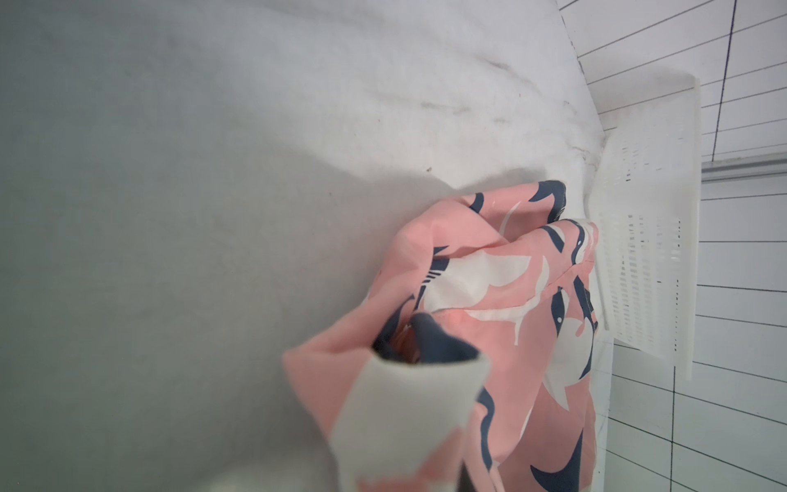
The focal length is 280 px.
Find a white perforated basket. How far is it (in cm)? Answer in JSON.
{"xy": [643, 200], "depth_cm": 32.3}
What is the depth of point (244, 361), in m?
0.084
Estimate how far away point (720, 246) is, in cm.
52.7
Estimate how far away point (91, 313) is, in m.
0.062
